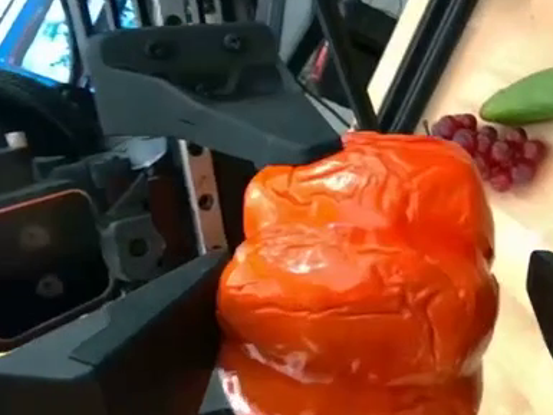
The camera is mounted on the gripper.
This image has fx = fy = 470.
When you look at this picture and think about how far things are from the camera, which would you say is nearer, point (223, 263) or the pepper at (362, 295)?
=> pepper at (362, 295)
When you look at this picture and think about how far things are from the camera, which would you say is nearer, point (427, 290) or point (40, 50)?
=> point (427, 290)
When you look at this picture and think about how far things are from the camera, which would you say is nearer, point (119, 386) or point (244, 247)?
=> point (119, 386)
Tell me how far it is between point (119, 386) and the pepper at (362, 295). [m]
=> 0.040
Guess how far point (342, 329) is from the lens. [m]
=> 0.081
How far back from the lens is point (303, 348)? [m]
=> 0.083
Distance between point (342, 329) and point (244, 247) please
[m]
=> 0.027
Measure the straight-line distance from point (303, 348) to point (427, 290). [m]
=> 0.024
